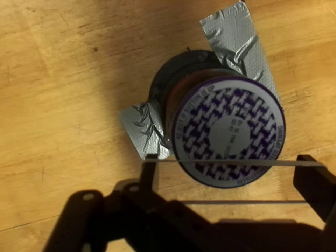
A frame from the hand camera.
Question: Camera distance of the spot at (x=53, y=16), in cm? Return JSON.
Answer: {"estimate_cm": 25}

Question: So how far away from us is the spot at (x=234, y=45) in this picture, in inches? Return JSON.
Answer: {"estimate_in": 10}

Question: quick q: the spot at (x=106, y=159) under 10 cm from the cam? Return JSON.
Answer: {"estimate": false}

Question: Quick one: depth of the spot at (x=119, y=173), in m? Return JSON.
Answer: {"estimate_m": 0.29}

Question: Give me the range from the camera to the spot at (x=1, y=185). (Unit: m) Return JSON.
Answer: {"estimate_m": 0.29}

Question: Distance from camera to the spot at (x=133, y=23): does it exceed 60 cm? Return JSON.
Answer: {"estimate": false}

